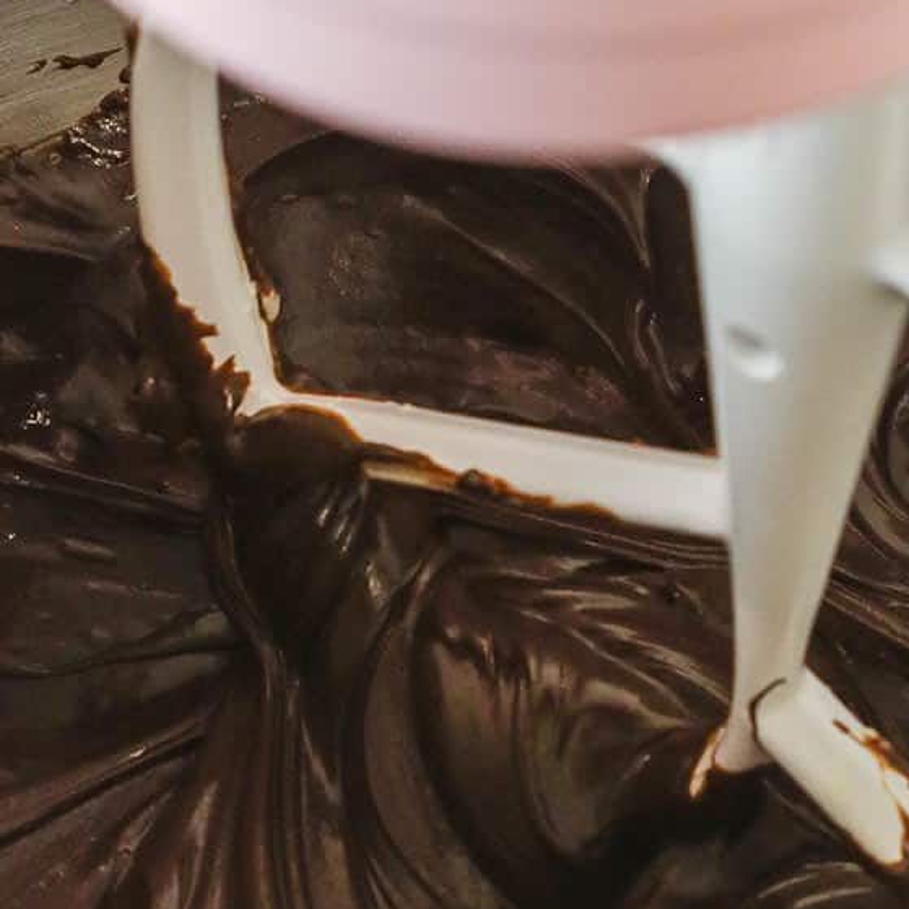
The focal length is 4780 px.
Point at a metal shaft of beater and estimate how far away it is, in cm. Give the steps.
Pixel: (817, 402)
Endpoints: (805, 789), (828, 109)
Size in the image = sqrt((828 - 805)**2 + (789 - 109)**2) = 680 px
True size ~ 7.5 cm
Depth = focal length * true size / size in the image = 4780 * 7.5 / 680 = 52.7 cm
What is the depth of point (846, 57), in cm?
42.6
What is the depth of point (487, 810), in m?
0.682
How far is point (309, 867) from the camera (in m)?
0.680
